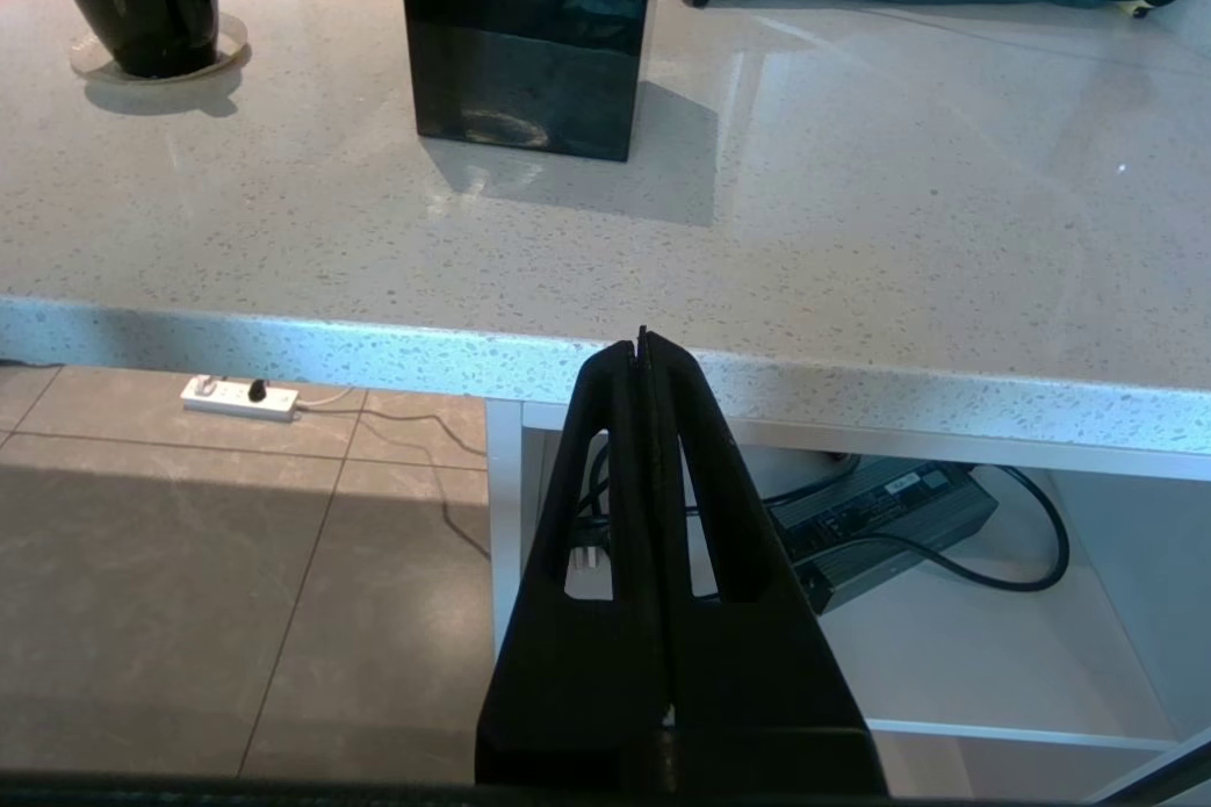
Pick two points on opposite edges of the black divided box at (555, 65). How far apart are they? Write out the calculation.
True span: about 12.2 cm
Edge pixels: (411, 65), (639, 65)
Span in pixels = 639 - 411 = 228 px
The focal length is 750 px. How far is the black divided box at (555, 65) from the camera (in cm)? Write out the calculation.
Depth = focal length * true span / span in pixels = 750 * 12.2 / 228 = 40.1 cm
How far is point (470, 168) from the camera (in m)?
0.40
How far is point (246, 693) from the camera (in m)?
0.96
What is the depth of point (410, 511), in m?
1.15
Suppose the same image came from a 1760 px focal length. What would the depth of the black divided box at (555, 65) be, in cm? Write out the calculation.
Depth = focal length * true span / span in pixels = 1760 * 12.2 / 228 = 94.2 cm
